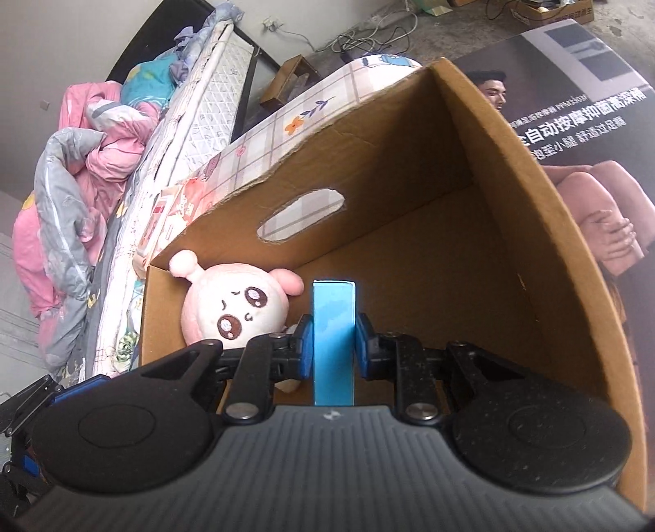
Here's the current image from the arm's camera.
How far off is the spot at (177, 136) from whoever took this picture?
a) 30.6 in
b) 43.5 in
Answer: a
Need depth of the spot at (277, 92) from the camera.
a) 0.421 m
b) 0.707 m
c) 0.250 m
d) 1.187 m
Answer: d
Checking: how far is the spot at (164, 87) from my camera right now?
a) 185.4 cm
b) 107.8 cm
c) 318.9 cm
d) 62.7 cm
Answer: b
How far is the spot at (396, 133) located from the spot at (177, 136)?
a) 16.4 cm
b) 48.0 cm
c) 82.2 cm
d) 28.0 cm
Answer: c
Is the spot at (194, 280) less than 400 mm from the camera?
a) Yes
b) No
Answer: a
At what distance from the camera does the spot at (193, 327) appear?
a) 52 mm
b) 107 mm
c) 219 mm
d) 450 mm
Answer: c
